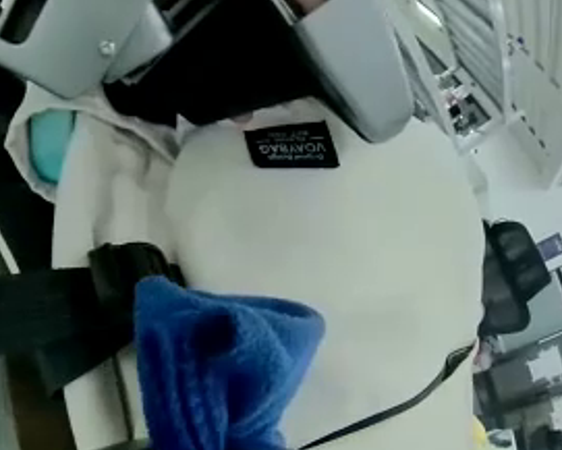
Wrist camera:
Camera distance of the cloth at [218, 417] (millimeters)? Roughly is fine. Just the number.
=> 78
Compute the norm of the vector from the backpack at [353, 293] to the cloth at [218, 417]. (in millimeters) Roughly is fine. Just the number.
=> 94
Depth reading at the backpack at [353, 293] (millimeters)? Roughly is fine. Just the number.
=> 153
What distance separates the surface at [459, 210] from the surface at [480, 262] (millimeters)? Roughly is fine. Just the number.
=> 53
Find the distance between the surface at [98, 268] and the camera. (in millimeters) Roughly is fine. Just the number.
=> 91
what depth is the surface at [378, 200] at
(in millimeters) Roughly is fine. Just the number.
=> 179
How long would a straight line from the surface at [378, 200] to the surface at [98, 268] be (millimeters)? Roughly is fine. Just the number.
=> 147
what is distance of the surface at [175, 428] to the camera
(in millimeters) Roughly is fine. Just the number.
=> 72
